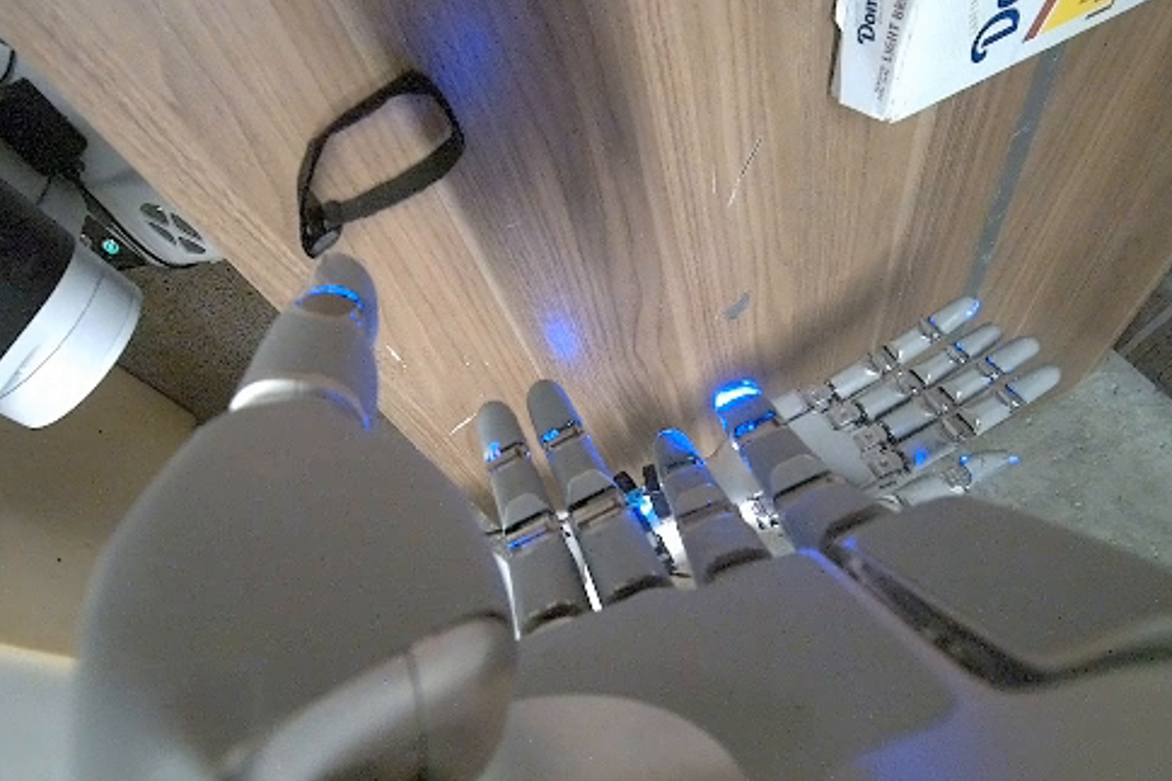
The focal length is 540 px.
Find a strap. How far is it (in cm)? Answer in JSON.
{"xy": [325, 213], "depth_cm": 26.3}
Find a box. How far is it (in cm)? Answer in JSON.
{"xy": [926, 44], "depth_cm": 25.1}
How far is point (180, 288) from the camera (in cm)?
113.9
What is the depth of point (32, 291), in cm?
41.9
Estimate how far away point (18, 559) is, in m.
0.928
